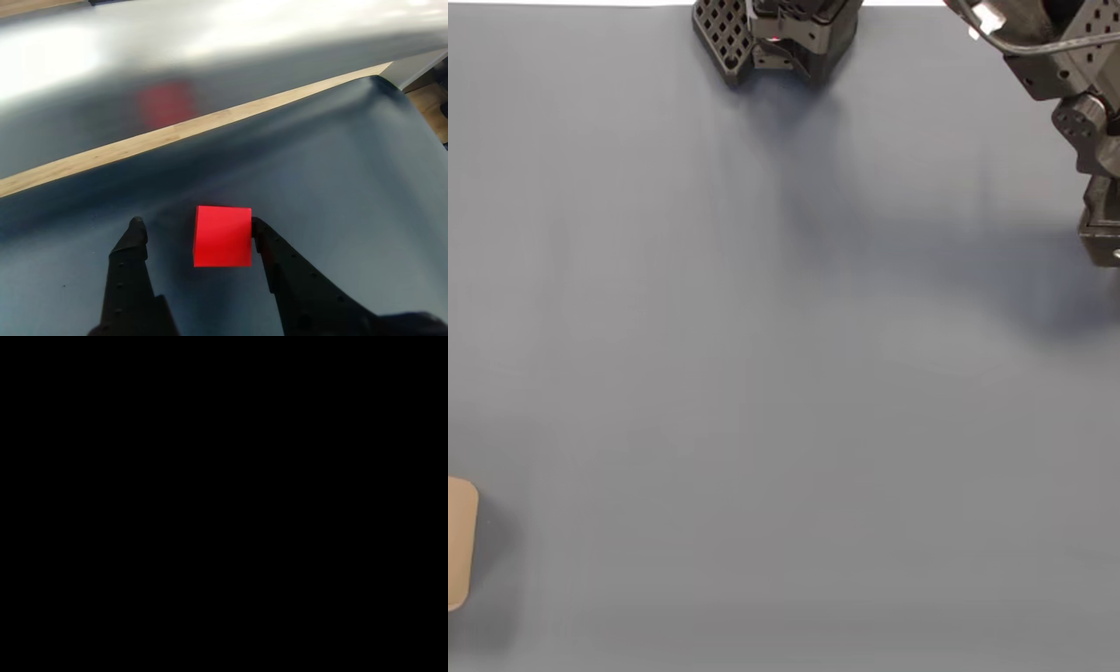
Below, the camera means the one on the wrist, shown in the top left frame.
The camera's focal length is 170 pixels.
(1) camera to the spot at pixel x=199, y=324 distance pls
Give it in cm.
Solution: ~11.8 cm
